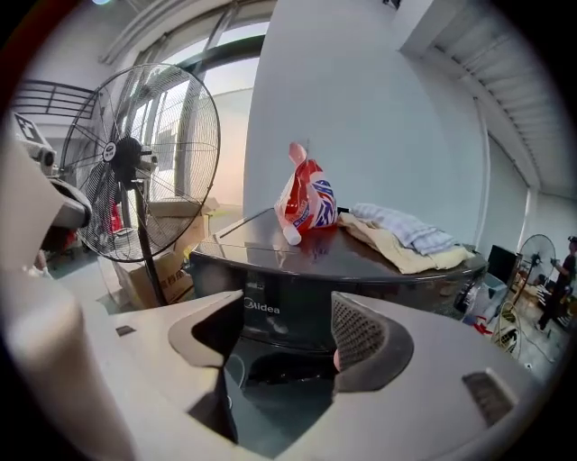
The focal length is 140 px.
30 cm: is the spot at pixel 243,272 farther than that from the camera?
(a) Yes
(b) No
(b)
Is the spot at pixel 214,230 nearer the camera than the spot at pixel 344,290, or is it the reverse?
(a) the spot at pixel 214,230
(b) the spot at pixel 344,290
(b)
Can you tell if the spot at pixel 391,243 is more than 13 cm away from the camera?
(a) Yes
(b) No
(a)
